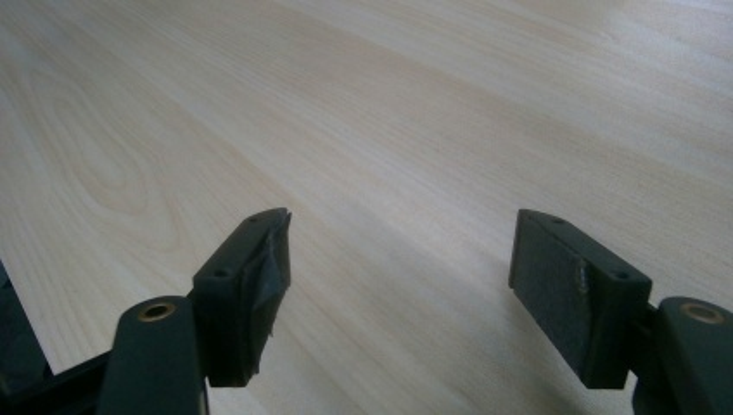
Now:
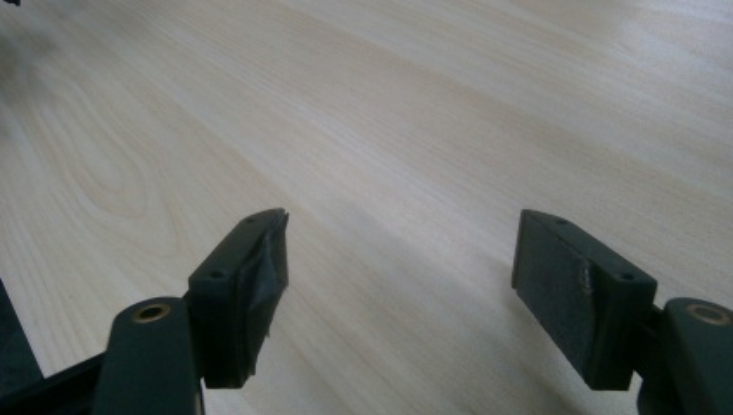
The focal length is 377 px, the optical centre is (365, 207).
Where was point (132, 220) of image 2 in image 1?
[133, 216]
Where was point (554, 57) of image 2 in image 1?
[542, 48]
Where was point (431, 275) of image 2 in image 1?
[423, 262]
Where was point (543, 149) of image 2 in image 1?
[532, 137]
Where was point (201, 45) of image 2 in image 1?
[198, 45]
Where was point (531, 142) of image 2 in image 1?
[520, 131]
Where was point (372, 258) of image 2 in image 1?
[366, 247]
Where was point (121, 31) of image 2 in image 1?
[121, 34]
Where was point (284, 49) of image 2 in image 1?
[279, 47]
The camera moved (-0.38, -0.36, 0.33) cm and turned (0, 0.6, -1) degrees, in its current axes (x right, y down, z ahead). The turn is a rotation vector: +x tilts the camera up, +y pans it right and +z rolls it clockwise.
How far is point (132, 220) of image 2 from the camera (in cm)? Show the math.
In image 1: (133, 216)
Lens distortion: small
Without the rotation = (133, 216) rotated by (0, -0.6, 1) degrees = (127, 212)
Shift in y = 212 - 220 = -8 px, too small to triangulate
Depth by eye ≈ 16.6 cm
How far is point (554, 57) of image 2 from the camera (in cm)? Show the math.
In image 1: (542, 48)
Lens distortion: small
Without the rotation = (542, 48) rotated by (0, -0.6, 1) degrees = (540, 52)
Shift in x = 540 - 554 = -14 px
Pixels from centre = 540 - 365 = 175 px
Depth = (focal length * move right - pixels from centre * move ahead) / shift = (377 * (-0.38) - 175 * 0.33) / (-14) = (-143.26 - 57.75) / (-14) = -201.01 / (-14) = 14.4 cm
